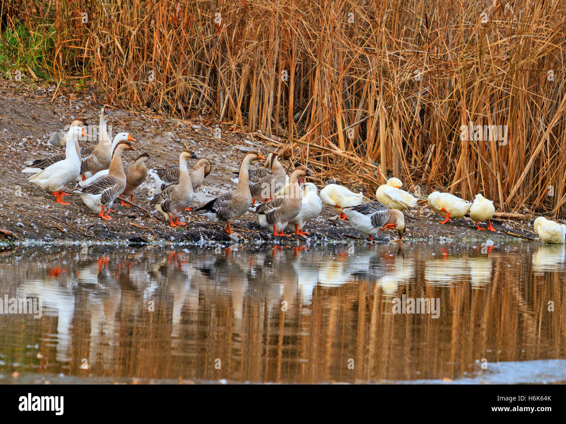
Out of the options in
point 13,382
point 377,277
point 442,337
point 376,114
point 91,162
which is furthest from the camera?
point 376,114

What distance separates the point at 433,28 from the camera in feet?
84.6

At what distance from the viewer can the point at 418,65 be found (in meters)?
24.5

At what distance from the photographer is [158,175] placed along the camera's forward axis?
21.2 m

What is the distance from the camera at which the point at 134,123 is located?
25.9 m

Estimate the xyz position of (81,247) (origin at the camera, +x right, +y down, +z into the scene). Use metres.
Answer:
(-2.47, 0.43, 16.80)

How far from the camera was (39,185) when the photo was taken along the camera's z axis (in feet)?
61.1

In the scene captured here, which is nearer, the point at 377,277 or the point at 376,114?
the point at 377,277

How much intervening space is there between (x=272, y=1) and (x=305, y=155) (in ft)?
9.95

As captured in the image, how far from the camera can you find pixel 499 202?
966 inches

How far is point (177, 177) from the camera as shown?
67.7ft

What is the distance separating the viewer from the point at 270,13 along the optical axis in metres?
26.0

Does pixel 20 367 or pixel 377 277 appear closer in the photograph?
pixel 20 367

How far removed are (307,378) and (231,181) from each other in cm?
1598

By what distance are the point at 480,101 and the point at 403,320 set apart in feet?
46.0

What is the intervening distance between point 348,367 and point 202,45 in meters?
20.3

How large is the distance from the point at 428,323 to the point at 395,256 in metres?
7.49

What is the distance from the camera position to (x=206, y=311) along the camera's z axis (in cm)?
1054

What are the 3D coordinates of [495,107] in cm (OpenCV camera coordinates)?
(373, -184, 2414)

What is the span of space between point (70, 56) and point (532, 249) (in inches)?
462

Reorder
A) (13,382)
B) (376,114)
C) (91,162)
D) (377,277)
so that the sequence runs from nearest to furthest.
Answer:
(13,382), (377,277), (91,162), (376,114)

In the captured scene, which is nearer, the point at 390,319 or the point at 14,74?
the point at 390,319

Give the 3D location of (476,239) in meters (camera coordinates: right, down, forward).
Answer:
(3.16, 0.45, 22.39)
